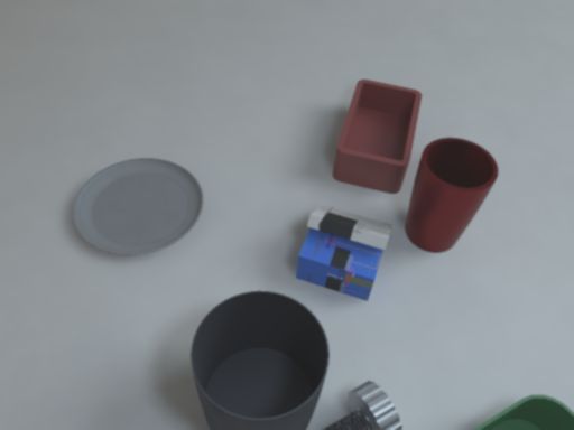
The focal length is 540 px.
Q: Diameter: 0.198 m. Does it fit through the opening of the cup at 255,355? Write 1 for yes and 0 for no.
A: 0
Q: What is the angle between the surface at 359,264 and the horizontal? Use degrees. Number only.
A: 0
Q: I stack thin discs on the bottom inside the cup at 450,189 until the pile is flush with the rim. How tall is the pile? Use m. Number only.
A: 0.098
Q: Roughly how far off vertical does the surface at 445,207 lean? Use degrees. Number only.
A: 3
